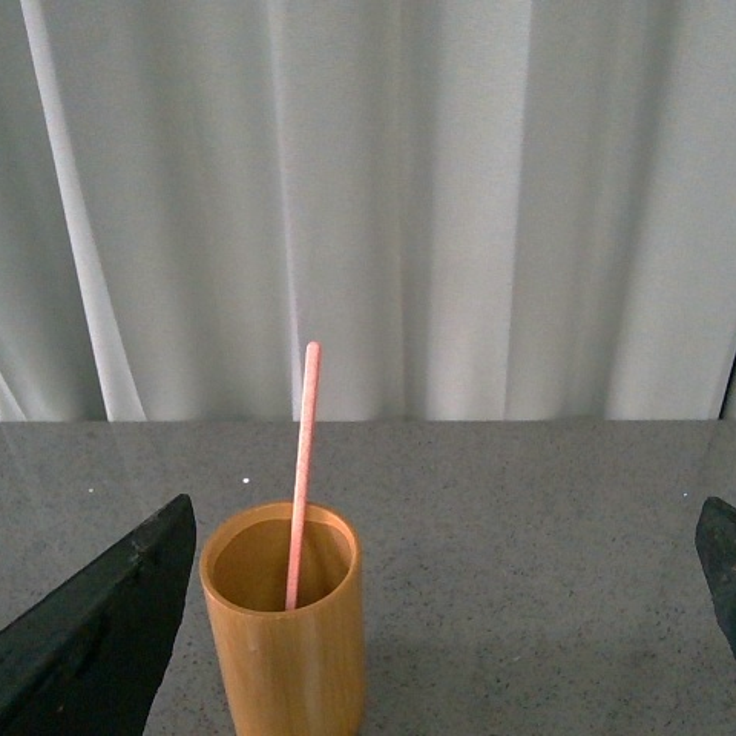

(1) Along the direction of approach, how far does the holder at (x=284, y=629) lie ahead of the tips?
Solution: 0.104 m
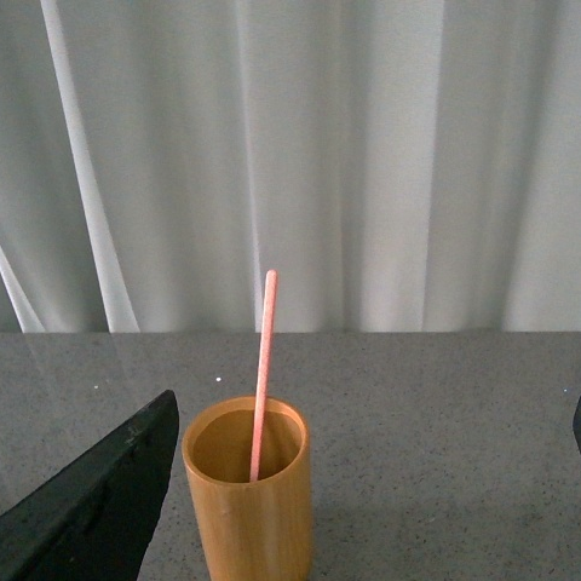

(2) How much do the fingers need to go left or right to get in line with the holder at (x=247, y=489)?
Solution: left by 0.054 m
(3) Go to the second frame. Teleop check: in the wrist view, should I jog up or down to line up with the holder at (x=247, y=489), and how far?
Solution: down by 0.160 m
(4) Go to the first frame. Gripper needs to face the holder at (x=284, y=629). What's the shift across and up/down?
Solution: left by 0.054 m, down by 0.167 m
